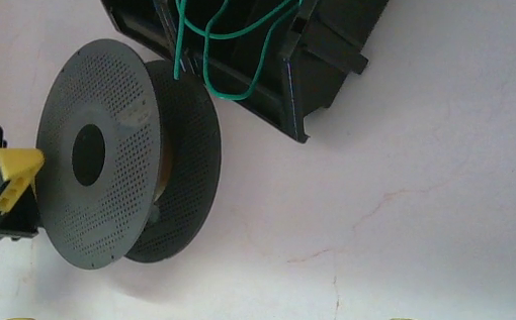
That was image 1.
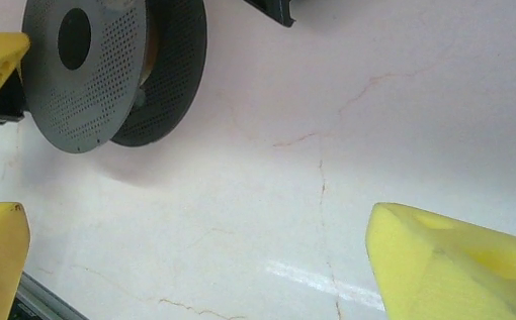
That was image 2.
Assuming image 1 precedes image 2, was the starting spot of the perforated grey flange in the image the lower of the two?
Yes
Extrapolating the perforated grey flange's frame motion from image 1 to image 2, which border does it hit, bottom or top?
Top
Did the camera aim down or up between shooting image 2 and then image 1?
Up
